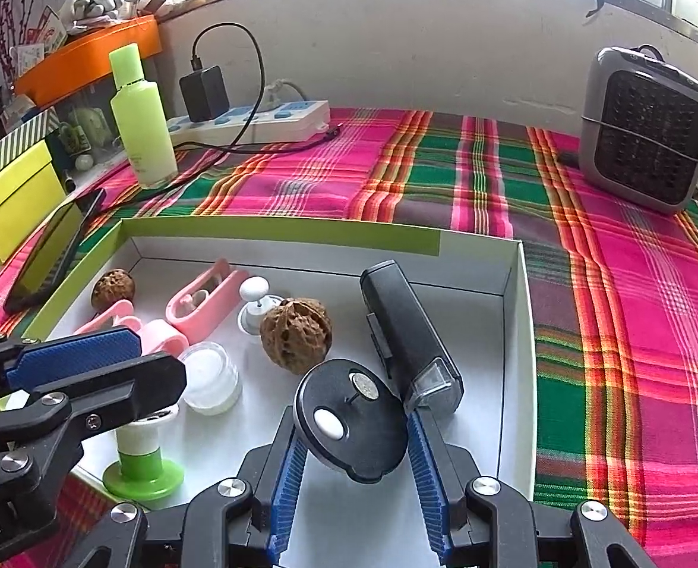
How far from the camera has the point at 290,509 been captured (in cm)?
7.8

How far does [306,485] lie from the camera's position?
0.12 metres

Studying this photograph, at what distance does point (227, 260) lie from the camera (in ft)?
0.69

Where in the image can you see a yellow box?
[0, 219]

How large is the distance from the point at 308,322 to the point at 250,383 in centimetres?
4.3

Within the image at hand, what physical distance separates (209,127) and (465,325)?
0.36m

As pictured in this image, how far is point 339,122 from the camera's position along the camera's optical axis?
0.39 m

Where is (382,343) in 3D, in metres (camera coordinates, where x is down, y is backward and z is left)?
(0.022, -0.137, -0.013)

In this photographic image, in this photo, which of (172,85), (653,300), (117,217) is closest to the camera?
(653,300)

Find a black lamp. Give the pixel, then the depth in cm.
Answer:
(409,336), 12.9 cm

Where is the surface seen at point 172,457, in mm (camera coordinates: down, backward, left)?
(70, -127, 74)

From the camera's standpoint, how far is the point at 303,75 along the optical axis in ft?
1.62

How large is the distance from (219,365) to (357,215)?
13.6 centimetres

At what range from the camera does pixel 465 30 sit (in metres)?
0.39

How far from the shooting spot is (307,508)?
110mm

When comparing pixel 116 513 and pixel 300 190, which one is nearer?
pixel 116 513

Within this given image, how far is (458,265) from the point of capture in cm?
16.9

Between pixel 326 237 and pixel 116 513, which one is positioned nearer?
pixel 116 513

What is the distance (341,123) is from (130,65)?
23.8 cm
